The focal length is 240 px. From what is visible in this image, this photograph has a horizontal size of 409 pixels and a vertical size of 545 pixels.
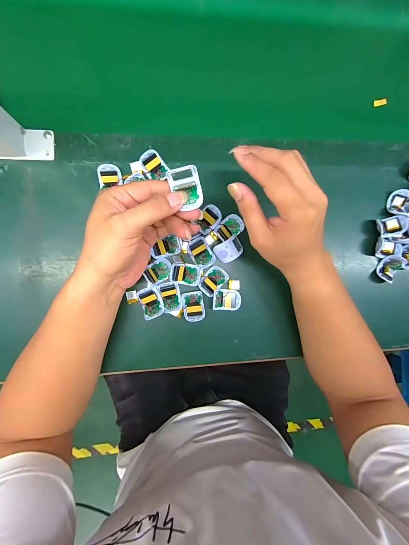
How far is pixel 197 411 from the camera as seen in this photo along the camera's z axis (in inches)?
16.77

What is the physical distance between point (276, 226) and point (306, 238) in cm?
3.2

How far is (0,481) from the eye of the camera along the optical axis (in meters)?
0.233

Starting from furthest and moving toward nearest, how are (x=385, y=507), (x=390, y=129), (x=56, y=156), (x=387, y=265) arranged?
(x=390, y=129), (x=387, y=265), (x=56, y=156), (x=385, y=507)

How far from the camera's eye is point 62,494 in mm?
240

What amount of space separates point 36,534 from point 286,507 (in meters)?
0.220

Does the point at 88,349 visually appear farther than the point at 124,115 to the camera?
No

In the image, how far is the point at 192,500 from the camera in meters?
0.249

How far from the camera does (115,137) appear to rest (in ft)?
1.089

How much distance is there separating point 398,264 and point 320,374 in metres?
0.217

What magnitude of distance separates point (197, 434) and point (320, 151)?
1.561ft

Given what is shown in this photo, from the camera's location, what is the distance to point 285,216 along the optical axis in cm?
23.7

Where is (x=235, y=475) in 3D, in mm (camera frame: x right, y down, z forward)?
(35, 229, 274)

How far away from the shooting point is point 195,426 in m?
0.391

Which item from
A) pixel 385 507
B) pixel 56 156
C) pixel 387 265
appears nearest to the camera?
pixel 385 507

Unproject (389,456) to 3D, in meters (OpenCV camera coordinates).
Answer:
(0.195, 0.194, 0.256)

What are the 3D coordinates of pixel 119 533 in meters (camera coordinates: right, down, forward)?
(-0.075, 0.231, 0.215)

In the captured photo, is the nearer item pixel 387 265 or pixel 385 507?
pixel 385 507

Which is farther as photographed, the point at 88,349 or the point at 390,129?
the point at 390,129

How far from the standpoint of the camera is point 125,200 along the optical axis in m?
0.241

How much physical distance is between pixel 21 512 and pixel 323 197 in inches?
15.63

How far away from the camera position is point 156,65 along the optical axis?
1.332 ft

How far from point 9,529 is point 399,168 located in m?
0.645
